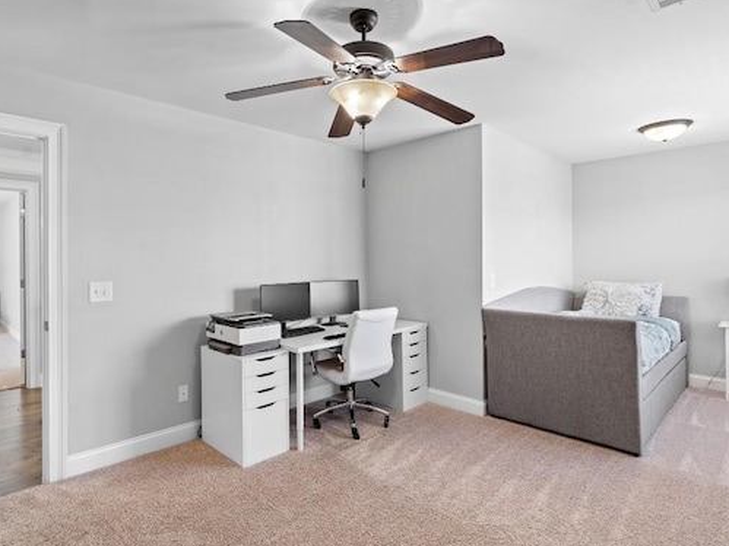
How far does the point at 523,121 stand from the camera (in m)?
3.55

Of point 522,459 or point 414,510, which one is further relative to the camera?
point 522,459

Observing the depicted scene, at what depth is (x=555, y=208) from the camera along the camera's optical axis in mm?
4844

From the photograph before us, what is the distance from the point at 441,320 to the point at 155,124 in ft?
8.96

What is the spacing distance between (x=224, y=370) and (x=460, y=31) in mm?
2400

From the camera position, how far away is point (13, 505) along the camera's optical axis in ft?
7.62

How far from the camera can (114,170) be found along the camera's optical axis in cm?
276

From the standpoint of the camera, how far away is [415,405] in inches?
153

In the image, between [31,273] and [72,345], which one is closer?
[72,345]

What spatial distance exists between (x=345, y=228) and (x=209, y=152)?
5.02 feet

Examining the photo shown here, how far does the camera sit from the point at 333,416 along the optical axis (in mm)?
3710

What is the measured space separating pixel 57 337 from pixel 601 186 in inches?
205

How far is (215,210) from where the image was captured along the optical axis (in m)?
3.28

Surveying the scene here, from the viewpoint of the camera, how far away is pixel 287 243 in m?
3.79

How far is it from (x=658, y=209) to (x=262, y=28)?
4.40m

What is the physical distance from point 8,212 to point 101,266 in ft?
22.8

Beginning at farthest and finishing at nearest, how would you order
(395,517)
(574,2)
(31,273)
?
(31,273) > (395,517) > (574,2)

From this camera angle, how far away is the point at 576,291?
517cm

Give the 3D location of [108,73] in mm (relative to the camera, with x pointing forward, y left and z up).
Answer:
(2472, 1477, 1153)

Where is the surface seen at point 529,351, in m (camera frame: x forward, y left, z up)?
(3.44, -1.24, -0.59)

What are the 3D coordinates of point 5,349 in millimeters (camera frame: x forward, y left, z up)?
(6126, 5091, -1081)

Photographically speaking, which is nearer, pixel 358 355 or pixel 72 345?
pixel 72 345

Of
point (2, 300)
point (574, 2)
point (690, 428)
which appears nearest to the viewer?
point (574, 2)
